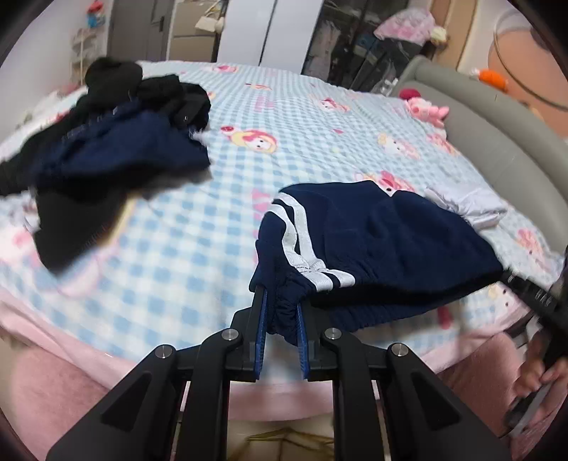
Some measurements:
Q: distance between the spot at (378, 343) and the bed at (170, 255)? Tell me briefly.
It's about 229 mm.
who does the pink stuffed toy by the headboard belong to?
i can't tell who owns it from the photo.
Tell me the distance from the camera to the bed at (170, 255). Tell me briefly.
I'd say 193 mm.
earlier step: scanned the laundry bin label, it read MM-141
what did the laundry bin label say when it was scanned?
MM-141
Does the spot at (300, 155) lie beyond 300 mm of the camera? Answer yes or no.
yes
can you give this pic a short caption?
a gripper takes hold of a striped navy garment on a checked bed with a pink edge.
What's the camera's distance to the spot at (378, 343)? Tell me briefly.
192 mm, roughly.
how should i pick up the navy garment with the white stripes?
pinch a fold and lift gently
